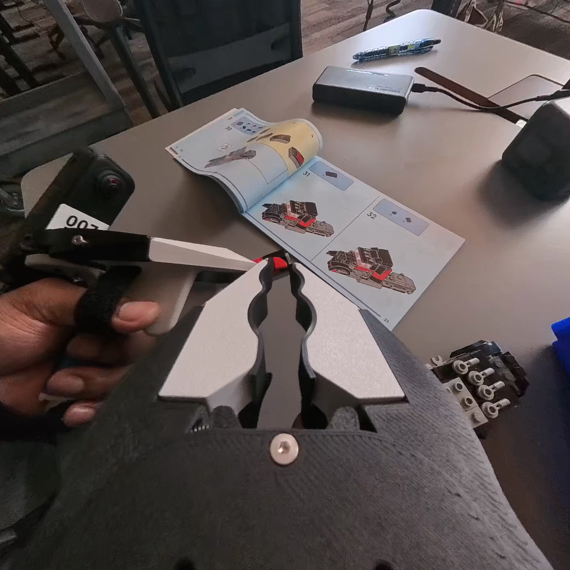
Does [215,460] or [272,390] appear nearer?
[215,460]

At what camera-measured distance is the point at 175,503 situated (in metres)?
0.04

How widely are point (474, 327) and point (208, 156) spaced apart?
0.35m

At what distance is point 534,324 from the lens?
0.20 metres

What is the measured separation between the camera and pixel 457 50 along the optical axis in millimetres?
385

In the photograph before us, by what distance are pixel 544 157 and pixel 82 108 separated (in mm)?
2173

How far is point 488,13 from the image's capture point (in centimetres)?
222.7

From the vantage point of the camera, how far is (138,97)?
2008mm

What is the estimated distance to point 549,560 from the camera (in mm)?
138

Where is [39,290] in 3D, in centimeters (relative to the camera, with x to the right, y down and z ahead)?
(-13.7, 0.3, 13.4)

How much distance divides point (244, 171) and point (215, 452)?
25.2cm

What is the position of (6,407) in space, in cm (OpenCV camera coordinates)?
(-16.1, 7.1, 13.8)

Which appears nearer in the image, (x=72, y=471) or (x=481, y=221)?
(x=72, y=471)

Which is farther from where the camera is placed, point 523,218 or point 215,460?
point 523,218

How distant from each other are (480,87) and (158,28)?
30.69 inches

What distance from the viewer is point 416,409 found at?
6.2 centimetres

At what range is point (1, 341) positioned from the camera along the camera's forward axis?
127mm

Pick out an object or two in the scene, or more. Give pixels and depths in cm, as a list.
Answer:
- black fabric strap [98, 303]: 13.2 cm
